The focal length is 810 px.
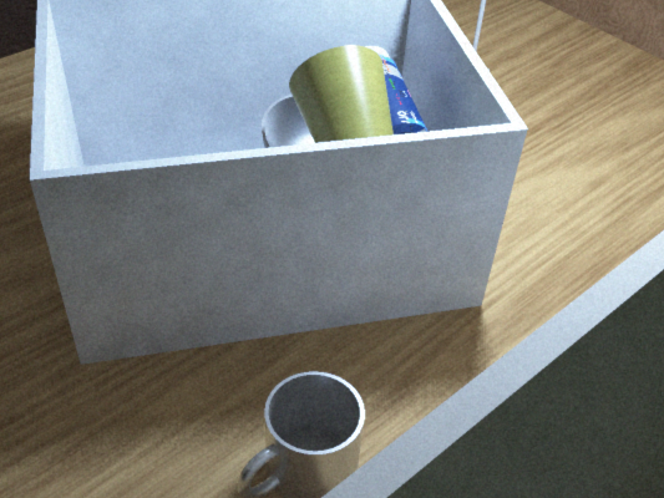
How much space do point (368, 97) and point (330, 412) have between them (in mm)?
278

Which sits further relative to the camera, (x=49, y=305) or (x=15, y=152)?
(x=15, y=152)

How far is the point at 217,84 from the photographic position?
0.921m

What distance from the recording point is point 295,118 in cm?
85.9

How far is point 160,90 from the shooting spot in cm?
90.9

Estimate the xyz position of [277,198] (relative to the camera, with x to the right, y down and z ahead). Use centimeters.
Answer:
(-4.5, -4.2, 67.3)

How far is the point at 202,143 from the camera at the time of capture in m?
0.971

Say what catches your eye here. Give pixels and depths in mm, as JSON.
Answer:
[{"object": "cup", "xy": [343, 95], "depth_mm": 719}, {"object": "mug", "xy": [308, 426], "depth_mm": 712}]

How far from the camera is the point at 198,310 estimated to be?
743 mm

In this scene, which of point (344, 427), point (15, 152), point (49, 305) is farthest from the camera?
point (15, 152)

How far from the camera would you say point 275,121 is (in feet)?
2.743

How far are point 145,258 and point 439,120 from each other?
1.166ft

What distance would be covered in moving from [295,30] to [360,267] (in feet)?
0.991

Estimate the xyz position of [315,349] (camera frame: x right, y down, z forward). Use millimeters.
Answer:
(-16, 97, 783)

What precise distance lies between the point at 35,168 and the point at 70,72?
0.953ft

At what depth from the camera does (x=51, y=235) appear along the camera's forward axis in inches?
25.43

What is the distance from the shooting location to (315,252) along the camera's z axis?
28.59 inches
